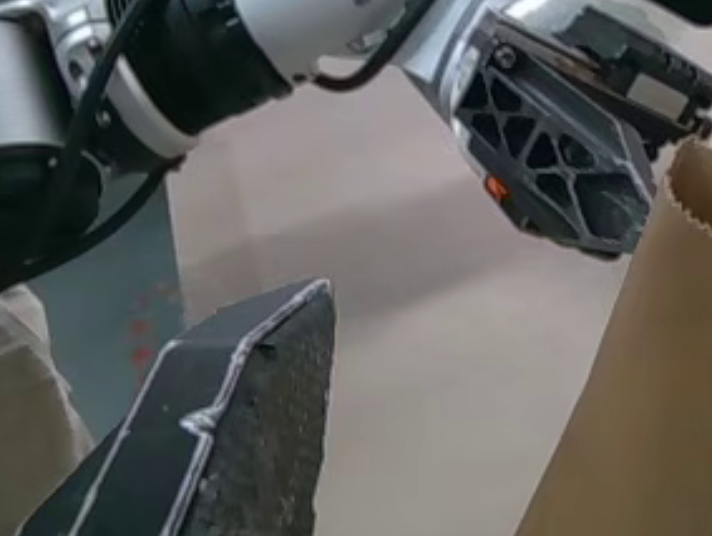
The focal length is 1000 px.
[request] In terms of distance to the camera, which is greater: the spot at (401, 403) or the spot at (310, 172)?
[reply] The spot at (310, 172)
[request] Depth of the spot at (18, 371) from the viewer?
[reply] Around 29.9 in
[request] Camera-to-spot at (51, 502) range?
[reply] Around 2.8 in
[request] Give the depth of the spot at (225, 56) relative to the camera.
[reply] Around 12.7 in
